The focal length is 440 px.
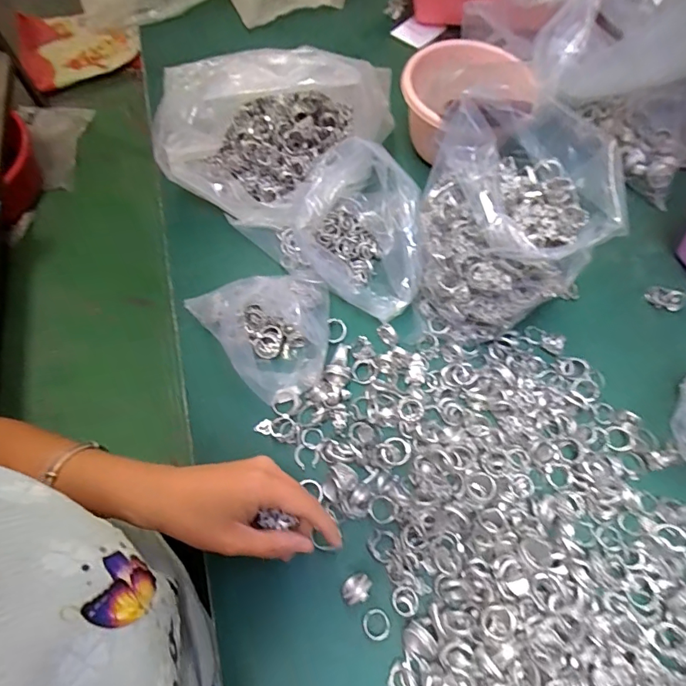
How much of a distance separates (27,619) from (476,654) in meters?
0.295

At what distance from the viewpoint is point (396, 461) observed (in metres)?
0.385

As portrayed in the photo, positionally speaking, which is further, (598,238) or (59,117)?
(59,117)

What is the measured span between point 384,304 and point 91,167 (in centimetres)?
123.8

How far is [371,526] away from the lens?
37.0cm

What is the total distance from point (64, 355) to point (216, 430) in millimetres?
1014

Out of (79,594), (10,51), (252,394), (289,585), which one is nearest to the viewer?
(79,594)

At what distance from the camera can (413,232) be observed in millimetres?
409

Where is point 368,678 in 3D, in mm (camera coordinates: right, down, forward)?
(19, 249, 328)

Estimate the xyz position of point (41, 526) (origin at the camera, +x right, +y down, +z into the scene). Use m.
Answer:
(-0.151, 0.092, 0.221)

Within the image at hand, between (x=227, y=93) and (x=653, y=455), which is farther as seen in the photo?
(x=653, y=455)

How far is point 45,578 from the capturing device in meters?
0.205

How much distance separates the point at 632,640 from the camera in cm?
33.5

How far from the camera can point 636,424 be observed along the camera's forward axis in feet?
1.360

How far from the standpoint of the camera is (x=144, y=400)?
1.217 metres

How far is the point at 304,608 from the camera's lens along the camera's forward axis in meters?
0.345

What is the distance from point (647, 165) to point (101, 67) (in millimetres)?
1627

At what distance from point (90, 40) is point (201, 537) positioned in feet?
5.156

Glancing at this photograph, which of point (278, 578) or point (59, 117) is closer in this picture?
point (278, 578)

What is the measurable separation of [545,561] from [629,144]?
0.479m

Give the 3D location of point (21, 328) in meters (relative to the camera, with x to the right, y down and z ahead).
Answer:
(-0.894, -0.040, 1.232)

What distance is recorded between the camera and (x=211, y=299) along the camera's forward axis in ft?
1.410

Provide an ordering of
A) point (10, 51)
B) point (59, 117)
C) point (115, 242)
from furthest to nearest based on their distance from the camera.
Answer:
point (10, 51) > point (59, 117) > point (115, 242)
